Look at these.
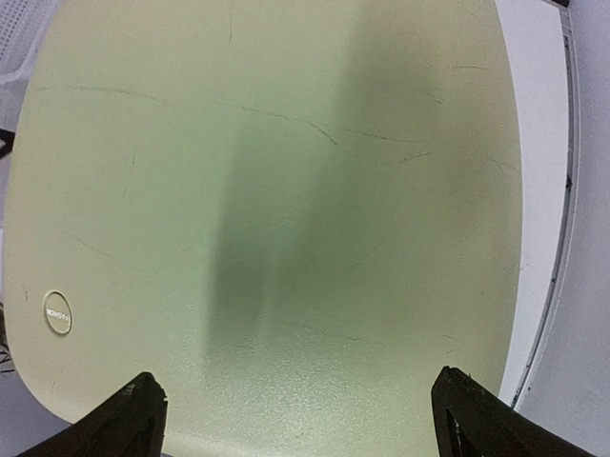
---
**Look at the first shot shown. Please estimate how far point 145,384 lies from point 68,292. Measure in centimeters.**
approximately 11.9 centimeters

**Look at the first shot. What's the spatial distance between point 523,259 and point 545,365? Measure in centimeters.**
approximately 15.1 centimeters

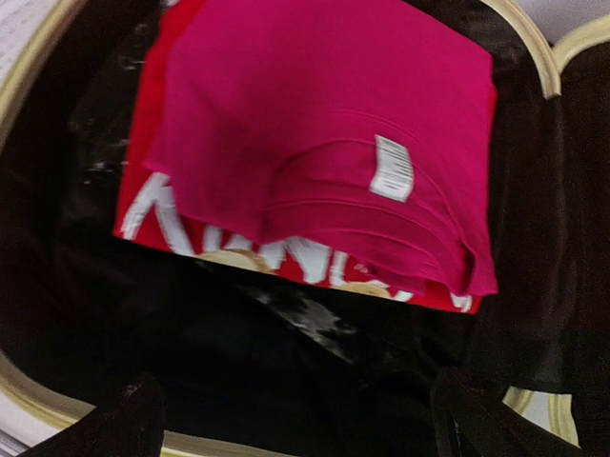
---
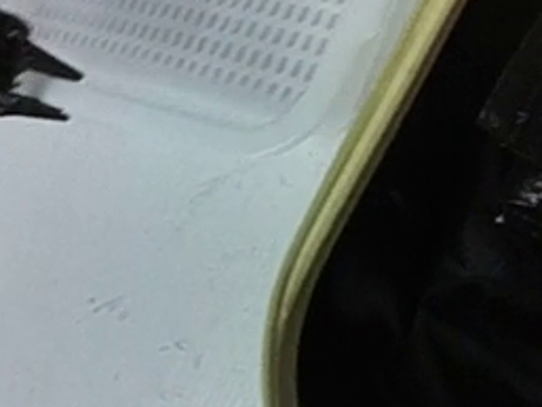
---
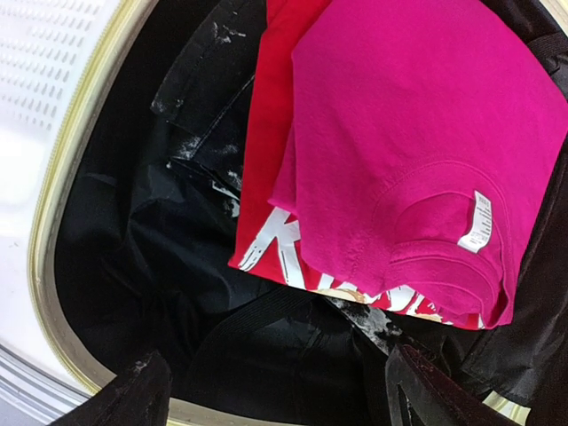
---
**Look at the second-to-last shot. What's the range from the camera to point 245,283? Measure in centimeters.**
approximately 38.9 centimeters

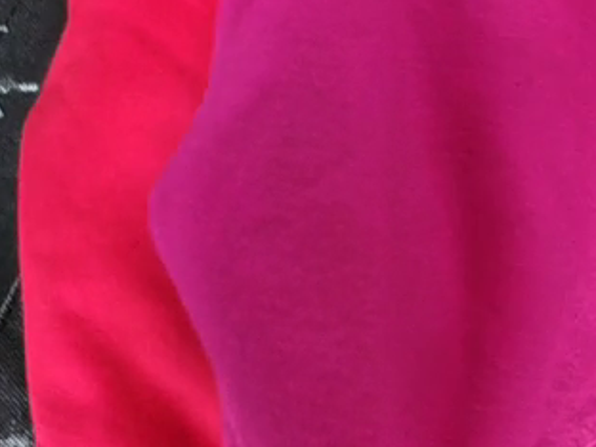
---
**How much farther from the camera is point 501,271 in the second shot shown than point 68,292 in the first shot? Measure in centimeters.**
6.2 centimeters

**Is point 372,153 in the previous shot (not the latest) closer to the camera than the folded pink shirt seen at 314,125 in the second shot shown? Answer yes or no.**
yes

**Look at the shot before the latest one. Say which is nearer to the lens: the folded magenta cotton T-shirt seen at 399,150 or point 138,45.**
point 138,45

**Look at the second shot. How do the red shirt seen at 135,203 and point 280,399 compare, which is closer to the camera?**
the red shirt seen at 135,203

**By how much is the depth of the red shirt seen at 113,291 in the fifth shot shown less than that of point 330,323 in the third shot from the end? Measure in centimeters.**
16.2 centimeters

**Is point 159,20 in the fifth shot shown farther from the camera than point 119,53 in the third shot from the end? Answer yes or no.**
no

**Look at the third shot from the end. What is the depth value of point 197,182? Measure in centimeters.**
approximately 41.6 centimeters

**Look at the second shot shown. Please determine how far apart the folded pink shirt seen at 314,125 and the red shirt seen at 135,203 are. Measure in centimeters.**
approximately 11.2 centimeters

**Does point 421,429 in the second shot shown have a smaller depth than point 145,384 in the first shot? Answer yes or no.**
no

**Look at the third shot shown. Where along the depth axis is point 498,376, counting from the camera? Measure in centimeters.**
approximately 29.6 centimeters

